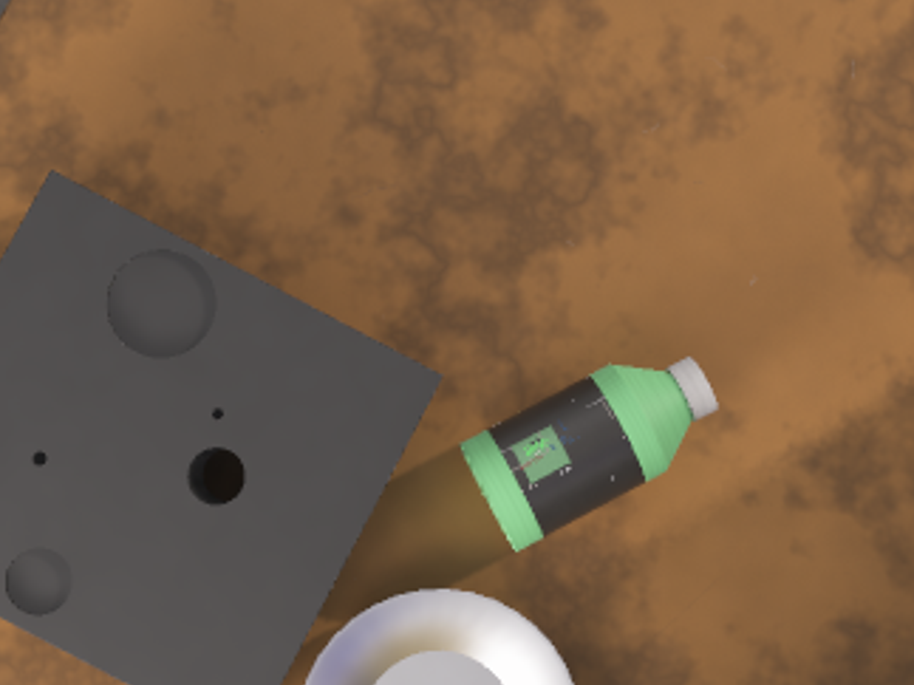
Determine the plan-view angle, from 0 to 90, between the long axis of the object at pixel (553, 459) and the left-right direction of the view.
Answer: Around 28°
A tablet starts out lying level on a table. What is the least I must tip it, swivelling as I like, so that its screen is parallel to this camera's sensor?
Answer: Around 4°
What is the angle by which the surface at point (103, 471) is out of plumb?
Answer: Around 90°
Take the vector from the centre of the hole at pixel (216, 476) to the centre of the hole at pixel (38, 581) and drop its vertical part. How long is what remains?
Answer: Around 4 inches
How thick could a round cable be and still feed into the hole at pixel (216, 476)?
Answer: Around 1 inch
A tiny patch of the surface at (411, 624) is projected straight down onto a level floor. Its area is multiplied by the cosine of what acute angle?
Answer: Around 22°
